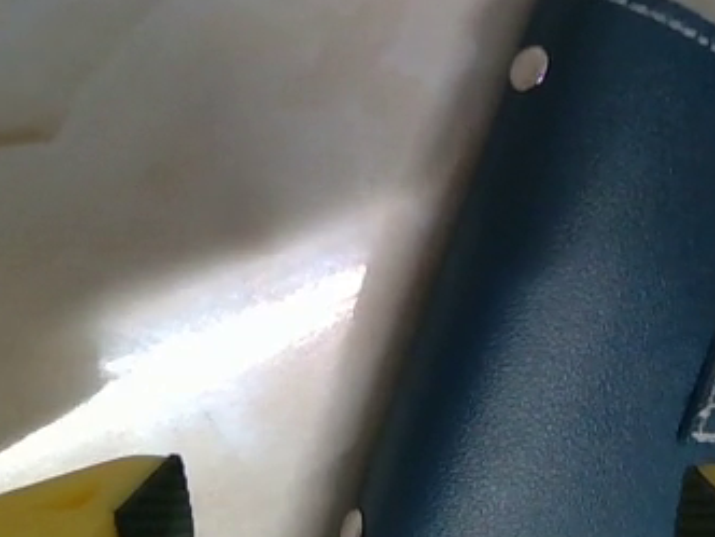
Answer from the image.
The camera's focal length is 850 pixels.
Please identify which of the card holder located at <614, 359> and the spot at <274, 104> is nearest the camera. The spot at <274, 104>
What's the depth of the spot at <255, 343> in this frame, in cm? Approximately 12.0 centimetres
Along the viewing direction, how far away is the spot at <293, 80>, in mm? Approximately 109 millimetres
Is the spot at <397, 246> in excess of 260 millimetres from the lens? No
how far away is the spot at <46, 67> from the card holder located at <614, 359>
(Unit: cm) Approximately 9.0 centimetres
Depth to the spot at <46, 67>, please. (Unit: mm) Approximately 95 millimetres
